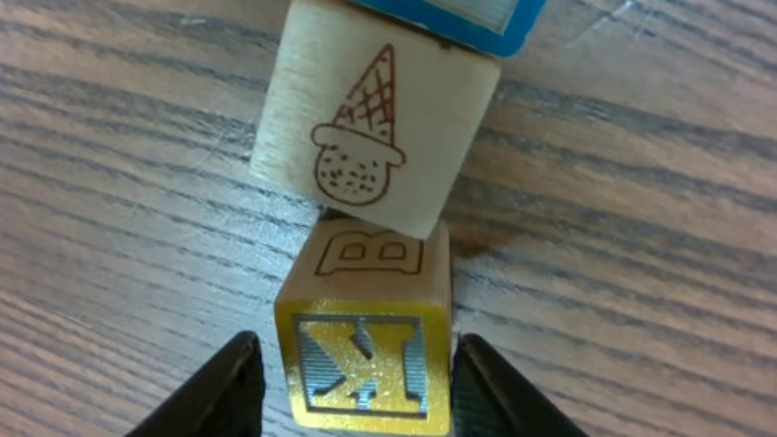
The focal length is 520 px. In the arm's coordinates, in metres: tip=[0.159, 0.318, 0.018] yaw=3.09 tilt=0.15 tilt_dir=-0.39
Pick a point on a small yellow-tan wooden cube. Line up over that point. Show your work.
Small yellow-tan wooden cube: at (379, 93)
Going straight down, the gripper lands at: (353, 362)
Gap right in the picture ≈ 0.003 m
Gap up in the picture ≈ 0.050 m
Picture right, in the arm's axes = (cos(yaw), sin(yaw)) = (cos(3.09), sin(3.09)) = (-0.999, 0.052)
Picture up, in the arm's axes = (-sin(yaw), cos(yaw)) = (-0.052, -0.999)
Move = gap right × picture right + gap up × picture up = 0.003 × (-0.999, 0.052) + 0.050 × (-0.052, -0.999) = (-0.006, -0.050) m
Target = tip + move = (0.159, 0.318) + (-0.006, -0.050) = (0.153, 0.268) m
Distance to move = √((-0.006)² + (-0.050)²) = 0.050 m
Already lined up (within 0.02 m)? 0.050 ≥ 0.02, so no
